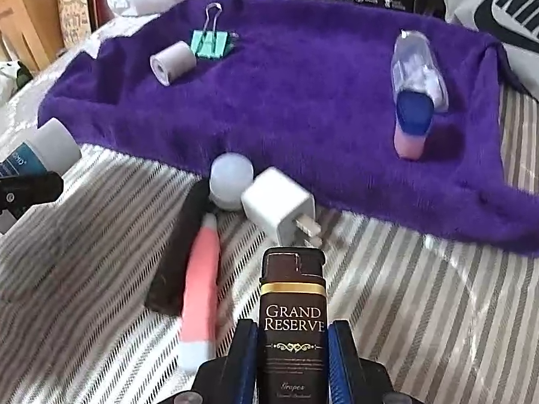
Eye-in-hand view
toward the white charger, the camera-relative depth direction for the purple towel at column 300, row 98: closer
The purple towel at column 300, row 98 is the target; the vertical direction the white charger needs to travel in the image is up.
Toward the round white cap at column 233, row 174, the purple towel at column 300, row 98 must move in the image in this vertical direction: down.
